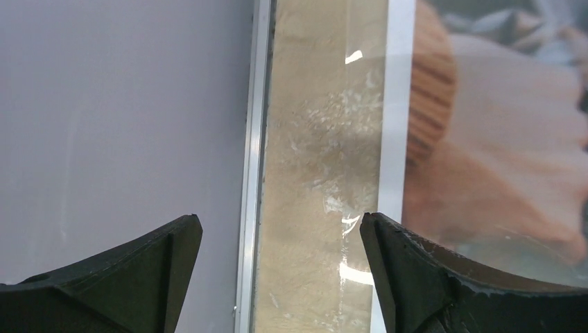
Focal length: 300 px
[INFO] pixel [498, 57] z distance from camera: 6.9 inches
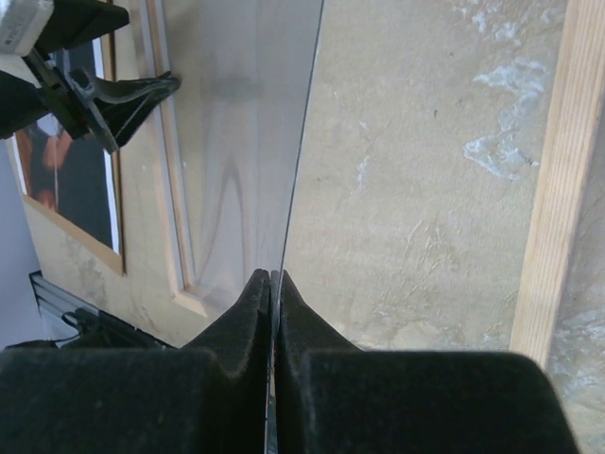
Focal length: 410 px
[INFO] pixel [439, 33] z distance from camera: 8.9 inches
